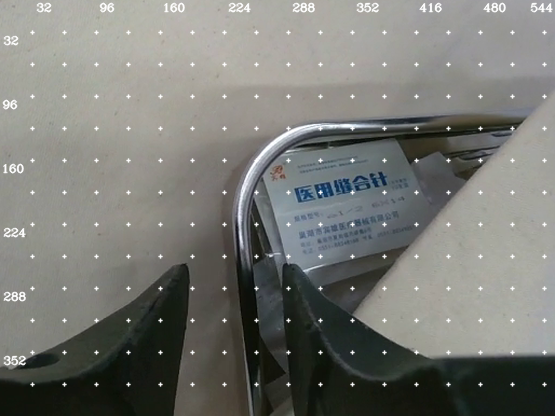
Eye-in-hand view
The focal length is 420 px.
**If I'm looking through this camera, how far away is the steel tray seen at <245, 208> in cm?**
15.5 centimeters

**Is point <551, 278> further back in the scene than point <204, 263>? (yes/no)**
no

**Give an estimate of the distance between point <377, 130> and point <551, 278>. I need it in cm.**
8.2 centimeters

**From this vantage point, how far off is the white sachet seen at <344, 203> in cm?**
16.3 centimeters

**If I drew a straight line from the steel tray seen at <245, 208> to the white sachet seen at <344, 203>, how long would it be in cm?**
3.8 centimeters

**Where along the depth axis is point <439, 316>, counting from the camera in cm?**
13.1 centimeters

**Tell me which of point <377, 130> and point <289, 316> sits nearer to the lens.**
point <289, 316>

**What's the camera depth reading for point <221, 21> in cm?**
16.0 centimeters

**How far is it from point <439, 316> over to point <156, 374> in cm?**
8.5 centimeters

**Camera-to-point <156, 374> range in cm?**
9.2 centimeters

